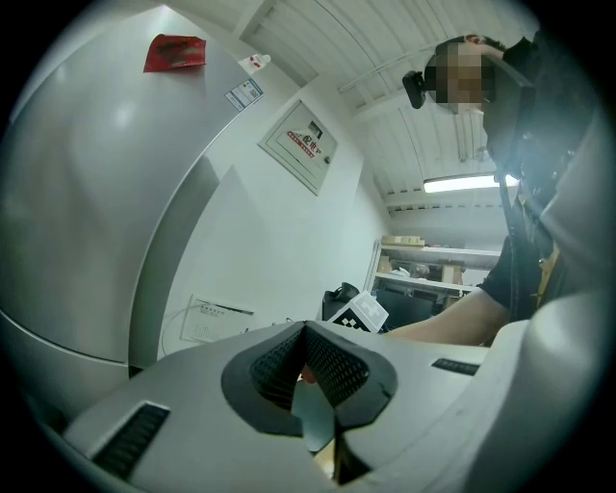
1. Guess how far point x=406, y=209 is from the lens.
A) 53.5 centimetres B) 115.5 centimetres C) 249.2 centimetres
C) 249.2 centimetres
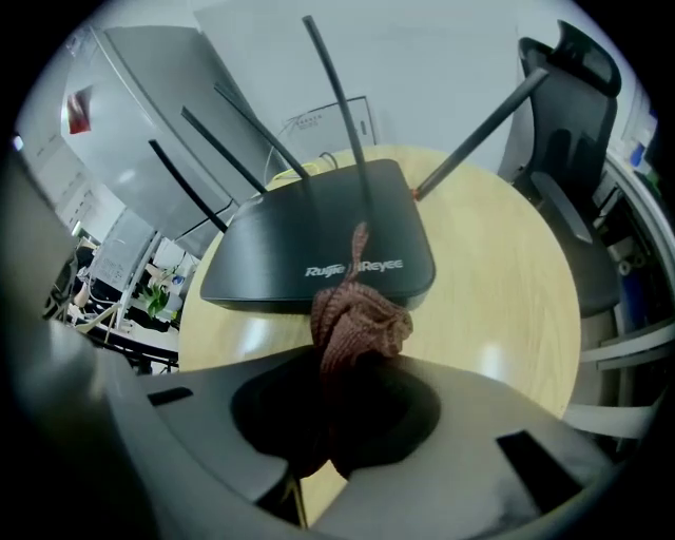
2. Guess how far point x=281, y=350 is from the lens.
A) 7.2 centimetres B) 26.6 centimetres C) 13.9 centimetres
C) 13.9 centimetres
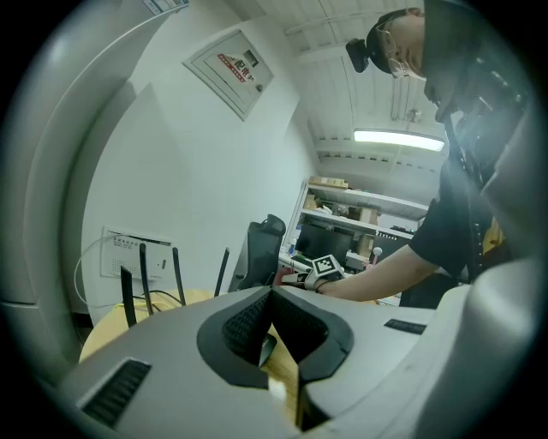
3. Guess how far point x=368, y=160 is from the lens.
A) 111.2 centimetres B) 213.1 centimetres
B) 213.1 centimetres
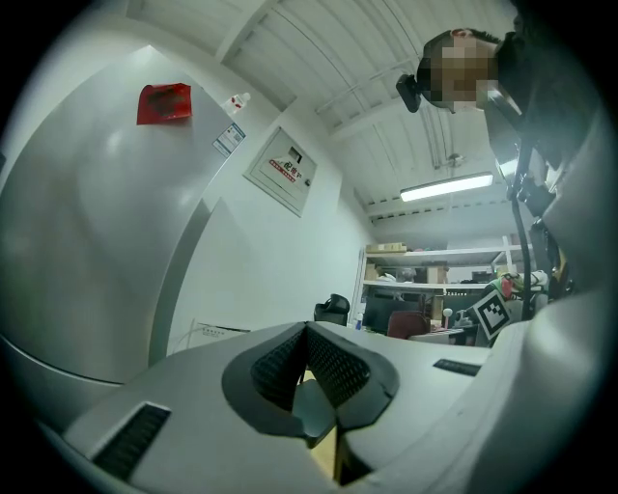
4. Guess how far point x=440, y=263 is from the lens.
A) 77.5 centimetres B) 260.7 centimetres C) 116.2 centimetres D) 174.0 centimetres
D) 174.0 centimetres
